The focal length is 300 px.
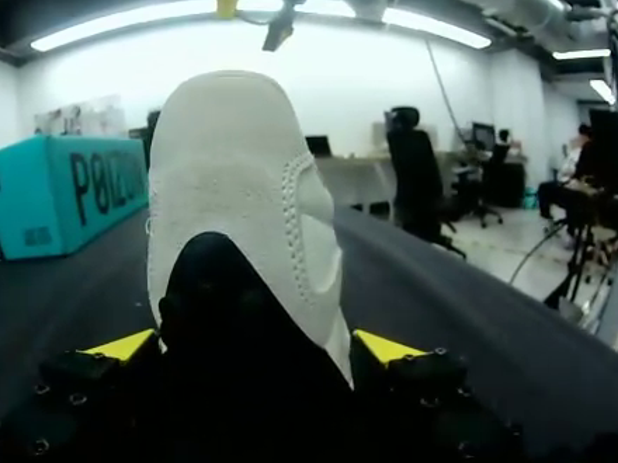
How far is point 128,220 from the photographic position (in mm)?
463

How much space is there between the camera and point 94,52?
7.431 feet

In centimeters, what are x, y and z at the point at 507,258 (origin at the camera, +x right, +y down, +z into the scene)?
(165.1, 22.4, 203.6)

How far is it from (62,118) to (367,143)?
361.6 cm

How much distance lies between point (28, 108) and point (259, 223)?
418.6 centimetres

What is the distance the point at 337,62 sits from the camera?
3.063 metres

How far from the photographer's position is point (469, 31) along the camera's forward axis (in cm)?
292.0

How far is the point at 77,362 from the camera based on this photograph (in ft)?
0.189

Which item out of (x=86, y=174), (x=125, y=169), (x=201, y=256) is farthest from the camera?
(x=125, y=169)

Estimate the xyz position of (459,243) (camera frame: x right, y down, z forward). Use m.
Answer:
(1.379, 0.110, 2.448)

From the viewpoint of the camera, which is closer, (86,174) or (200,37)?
(86,174)

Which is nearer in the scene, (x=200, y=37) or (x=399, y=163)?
(x=399, y=163)

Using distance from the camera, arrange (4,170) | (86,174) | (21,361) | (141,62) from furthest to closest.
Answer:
(141,62)
(86,174)
(4,170)
(21,361)

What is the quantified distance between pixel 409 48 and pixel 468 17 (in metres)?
1.091

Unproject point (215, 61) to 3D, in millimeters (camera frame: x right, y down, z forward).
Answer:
(-934, -1845, 2698)

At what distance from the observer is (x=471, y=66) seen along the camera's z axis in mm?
3603

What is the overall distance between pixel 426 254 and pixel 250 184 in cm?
22.4

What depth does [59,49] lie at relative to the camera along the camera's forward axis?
209.4cm

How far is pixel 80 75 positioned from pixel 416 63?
419.5 cm

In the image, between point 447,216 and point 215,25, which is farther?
point 215,25

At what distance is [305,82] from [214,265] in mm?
3379

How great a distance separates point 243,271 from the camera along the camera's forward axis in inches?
2.99

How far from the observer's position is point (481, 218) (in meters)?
3.010
